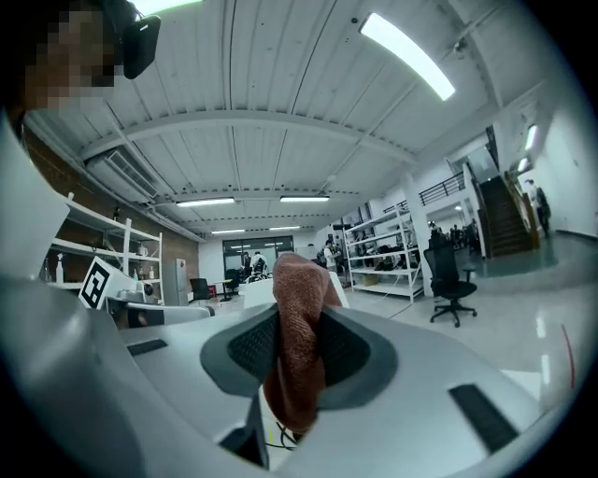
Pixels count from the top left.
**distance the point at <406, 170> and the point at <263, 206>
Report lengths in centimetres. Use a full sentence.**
The point at <263, 206> lies at a distance from the point at <406, 170> of about 396 cm.

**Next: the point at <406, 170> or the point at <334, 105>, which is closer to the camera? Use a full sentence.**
Comparing the point at <406, 170> and the point at <334, 105>, the smaller distance from the camera belongs to the point at <334, 105>.

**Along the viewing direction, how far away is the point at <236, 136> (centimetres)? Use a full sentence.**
Measured from the camera, the point at <236, 136> is 174 cm away.

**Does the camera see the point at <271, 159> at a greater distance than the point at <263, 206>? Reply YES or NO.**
NO.

